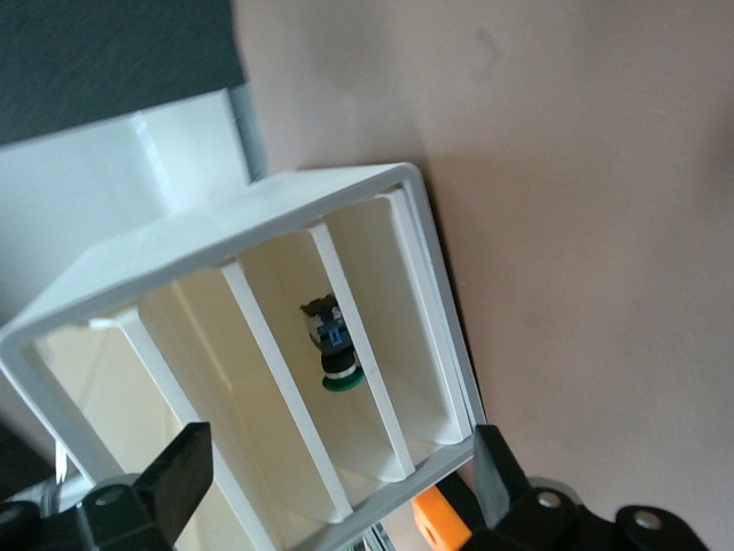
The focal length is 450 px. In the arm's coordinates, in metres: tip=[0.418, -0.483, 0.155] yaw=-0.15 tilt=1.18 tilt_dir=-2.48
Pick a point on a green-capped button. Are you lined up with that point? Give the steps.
Green-capped button: at (333, 347)
Going straight down, the gripper lands at: (626, 277)
Offset right in the image ≈ -0.136 m
Offset up in the image ≈ -0.147 m
Image right, in the arm's axes = (cos(yaw), sin(yaw)) = (cos(-0.15), sin(-0.15)) = (0.989, -0.149)
Image up, in the arm's axes = (-sin(yaw), cos(yaw)) = (0.149, 0.989)
Move = offset right × image right + offset up × image up = -0.136 × (0.989, -0.149) + (-0.147) × (0.149, 0.989) = (-0.156, -0.125) m
New position = tip + move = (0.418, -0.483) + (-0.156, -0.125) = (0.262, -0.608) m
Length of the move = √((-0.156)² + (-0.125)²) = 0.200 m
Lined up (within 0.02 m)? 0.200 ≥ 0.02, so no
